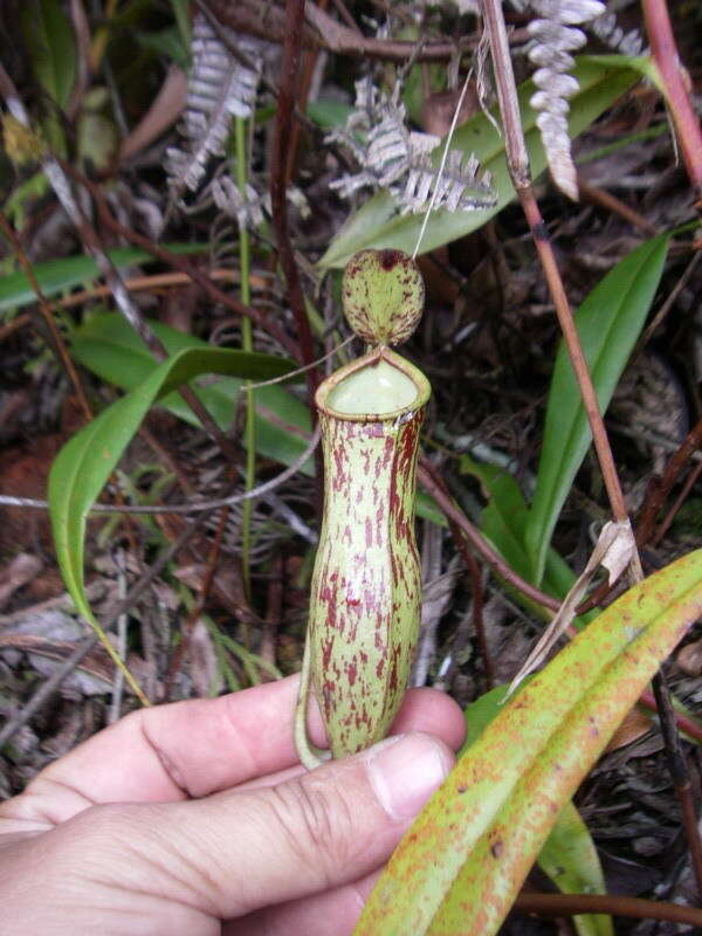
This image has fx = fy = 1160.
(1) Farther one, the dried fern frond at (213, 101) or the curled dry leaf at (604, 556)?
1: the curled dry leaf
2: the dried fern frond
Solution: 2
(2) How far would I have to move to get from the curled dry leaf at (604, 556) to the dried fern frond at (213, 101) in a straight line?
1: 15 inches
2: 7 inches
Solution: 2
